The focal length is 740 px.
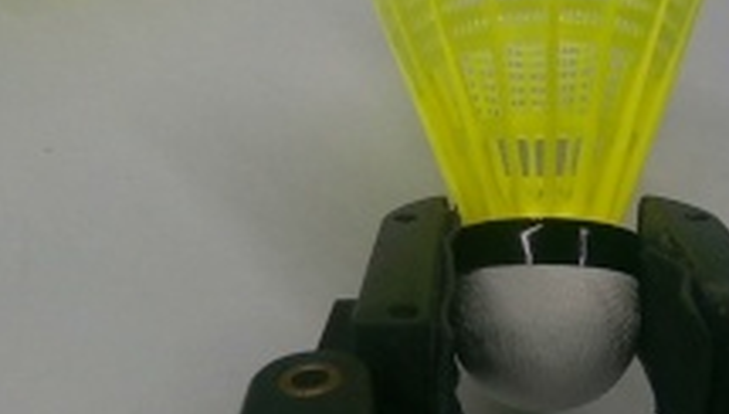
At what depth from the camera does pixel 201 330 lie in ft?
0.44

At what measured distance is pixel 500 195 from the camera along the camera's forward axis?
3.43 inches

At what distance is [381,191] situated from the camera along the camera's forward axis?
14.9 centimetres

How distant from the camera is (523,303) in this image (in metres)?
0.08

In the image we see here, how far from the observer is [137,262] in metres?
0.14

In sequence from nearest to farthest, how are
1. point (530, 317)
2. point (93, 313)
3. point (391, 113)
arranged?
1. point (530, 317)
2. point (93, 313)
3. point (391, 113)

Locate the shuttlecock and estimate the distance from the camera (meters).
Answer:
(544, 59), 0.085 meters

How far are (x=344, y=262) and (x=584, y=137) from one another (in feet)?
0.21

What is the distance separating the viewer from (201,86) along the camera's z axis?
166mm

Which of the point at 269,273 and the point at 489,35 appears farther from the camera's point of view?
the point at 269,273

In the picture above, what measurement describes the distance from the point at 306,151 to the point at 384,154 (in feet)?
0.05

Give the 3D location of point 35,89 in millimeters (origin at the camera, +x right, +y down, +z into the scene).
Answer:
(-67, -24, 166)

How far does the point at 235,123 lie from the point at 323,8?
0.129 feet

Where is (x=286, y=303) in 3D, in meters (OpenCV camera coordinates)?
(-0.013, 0.017, 0.136)

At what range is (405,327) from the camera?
0.220 feet

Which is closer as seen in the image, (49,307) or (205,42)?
(49,307)

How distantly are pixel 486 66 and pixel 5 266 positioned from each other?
9.9cm

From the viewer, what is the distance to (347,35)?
0.569 ft
